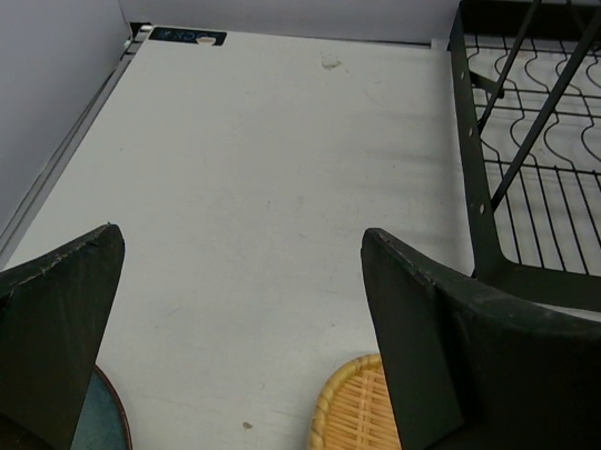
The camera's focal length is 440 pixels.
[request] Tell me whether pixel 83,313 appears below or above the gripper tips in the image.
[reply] below
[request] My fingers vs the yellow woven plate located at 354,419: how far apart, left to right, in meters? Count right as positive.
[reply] 0.073
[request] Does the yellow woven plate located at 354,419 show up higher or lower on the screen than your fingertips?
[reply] lower
